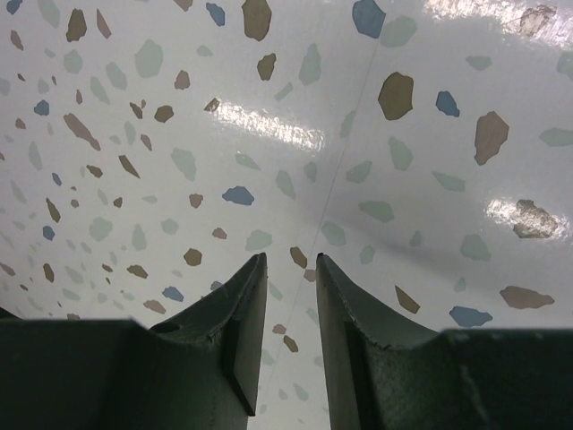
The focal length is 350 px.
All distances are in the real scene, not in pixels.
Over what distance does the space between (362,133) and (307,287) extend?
0.093m

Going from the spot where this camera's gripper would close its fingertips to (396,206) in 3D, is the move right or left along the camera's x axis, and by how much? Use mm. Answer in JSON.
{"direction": "right", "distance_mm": 50}

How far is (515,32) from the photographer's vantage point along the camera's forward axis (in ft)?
0.407

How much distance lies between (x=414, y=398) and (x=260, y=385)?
241 mm

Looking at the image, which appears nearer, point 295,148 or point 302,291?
point 295,148

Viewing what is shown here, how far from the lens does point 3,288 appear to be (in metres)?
0.347

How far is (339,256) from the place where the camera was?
188 mm

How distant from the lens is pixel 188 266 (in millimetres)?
235

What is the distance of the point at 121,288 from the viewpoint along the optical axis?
27.3 cm

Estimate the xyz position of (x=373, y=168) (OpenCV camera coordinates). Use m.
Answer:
(0.037, -0.024, 0.163)

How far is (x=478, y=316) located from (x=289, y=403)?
150 millimetres

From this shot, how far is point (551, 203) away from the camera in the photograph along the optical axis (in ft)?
0.464

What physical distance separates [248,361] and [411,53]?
0.128m

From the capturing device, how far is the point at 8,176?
0.884 ft

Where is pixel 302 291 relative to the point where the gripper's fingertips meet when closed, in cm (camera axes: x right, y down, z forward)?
(0.6, 2.4, 5.8)

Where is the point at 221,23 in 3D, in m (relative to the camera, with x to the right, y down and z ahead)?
(-0.033, -0.091, 0.161)

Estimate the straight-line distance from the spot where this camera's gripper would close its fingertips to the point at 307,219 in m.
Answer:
0.042

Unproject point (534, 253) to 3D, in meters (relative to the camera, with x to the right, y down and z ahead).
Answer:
(0.104, 0.014, 0.151)

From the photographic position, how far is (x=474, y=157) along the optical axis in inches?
5.71

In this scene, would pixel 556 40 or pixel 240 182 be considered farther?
pixel 240 182

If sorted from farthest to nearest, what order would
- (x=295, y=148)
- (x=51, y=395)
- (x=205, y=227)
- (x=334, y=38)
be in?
(x=205, y=227), (x=295, y=148), (x=334, y=38), (x=51, y=395)

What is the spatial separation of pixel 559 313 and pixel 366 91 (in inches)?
5.19

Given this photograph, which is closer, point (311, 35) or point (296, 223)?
point (311, 35)

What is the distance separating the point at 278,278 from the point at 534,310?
5.11 inches

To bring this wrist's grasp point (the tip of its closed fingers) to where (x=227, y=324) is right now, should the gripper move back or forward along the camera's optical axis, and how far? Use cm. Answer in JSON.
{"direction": "back", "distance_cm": 7.4}

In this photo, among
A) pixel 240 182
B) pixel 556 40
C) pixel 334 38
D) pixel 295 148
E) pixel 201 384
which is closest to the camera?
pixel 201 384

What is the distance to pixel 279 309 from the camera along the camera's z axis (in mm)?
220
